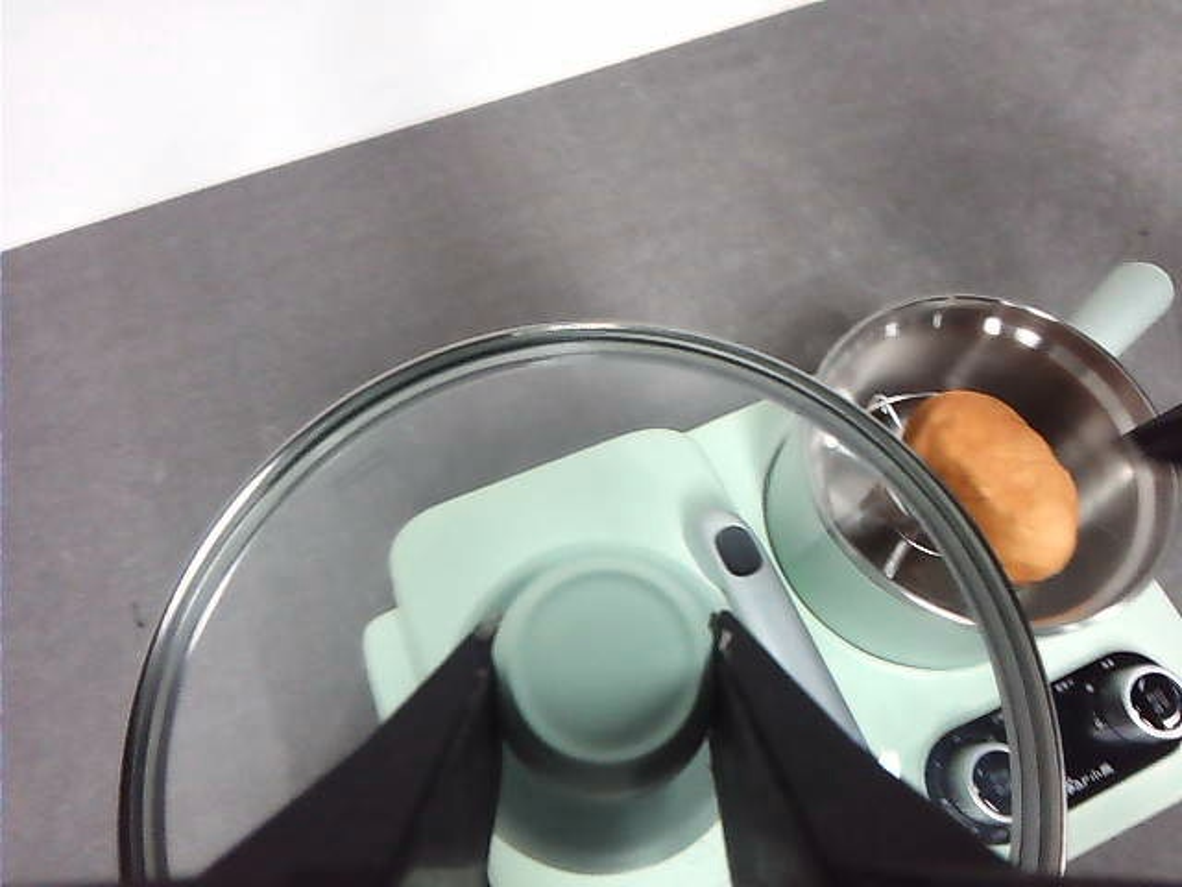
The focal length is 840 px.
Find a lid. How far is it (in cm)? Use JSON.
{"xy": [564, 485], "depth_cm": 40.9}
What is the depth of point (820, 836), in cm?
7.3
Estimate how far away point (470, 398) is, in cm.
52.4
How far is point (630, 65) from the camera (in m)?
0.635
